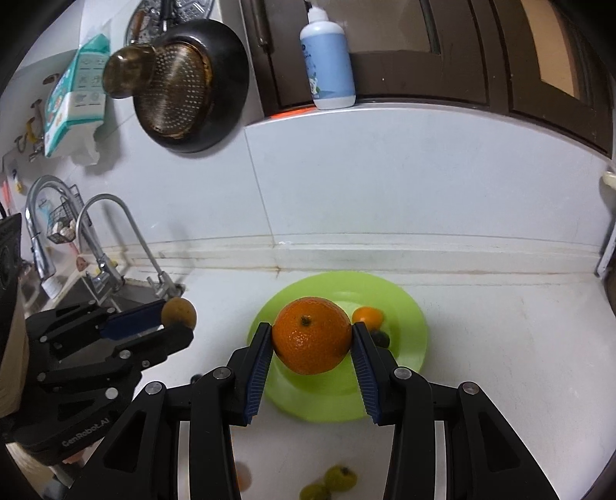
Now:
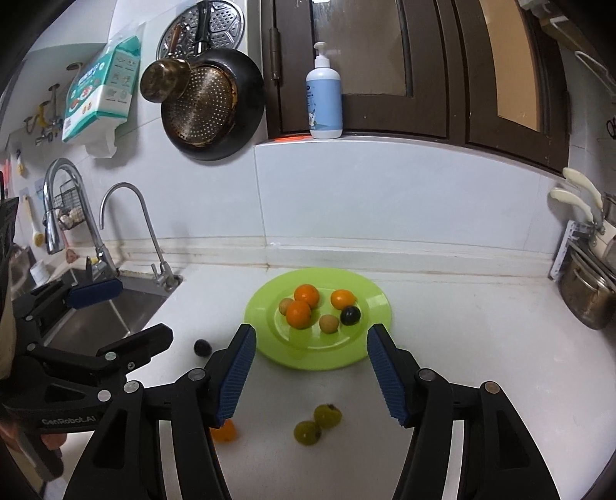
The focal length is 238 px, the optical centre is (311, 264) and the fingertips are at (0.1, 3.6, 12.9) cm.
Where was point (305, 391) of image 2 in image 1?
[317, 444]
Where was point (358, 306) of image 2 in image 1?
[386, 329]
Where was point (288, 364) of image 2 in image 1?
[297, 414]
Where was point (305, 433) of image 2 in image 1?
[313, 497]
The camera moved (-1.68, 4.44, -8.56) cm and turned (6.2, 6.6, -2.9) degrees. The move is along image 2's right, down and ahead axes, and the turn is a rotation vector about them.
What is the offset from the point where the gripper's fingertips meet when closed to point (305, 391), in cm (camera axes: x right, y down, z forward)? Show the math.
Match in image 1: (317, 444)
Lens distortion: too large to triangulate
Estimated depth ~ 25.4 cm
Right of the camera ~ -0.7 cm
Down from the camera ~ 15.2 cm
From the fingertips = (right, down, depth) - fingertips = (-0.7, 15.2, 25.4) - (0.1, 3.6, 12.9) = (-0.8, 11.6, 12.5) cm
Between the fingers? no
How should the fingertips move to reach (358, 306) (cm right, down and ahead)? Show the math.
Match in image 1: (386, 329)
Lens distortion: small
With the camera's turn undone = (386, 329) rotated by (-6.2, -6.6, 2.9) degrees = (355, 358)
Disparity in y = 358 - 306 = 52 px
Pixels from centre = 358 - 264 = 94 px
Depth = (focal length * move down - pixels from centre * move ahead) / disparity = (238 * 4.44 - 94 * (-8.56)) / 52 = (1056.72 - (-804.64)) / 52 = 1861.36 / 52 = 35.8 cm
Right of the camera ~ 7.3 cm
Down from the camera ~ 6.5 cm
From the fingertips = (right, down, depth) - fingertips = (7.3, 6.5, 35.8) - (0.1, 3.6, 12.9) = (7.2, 2.9, 22.9) cm
Between the fingers? no
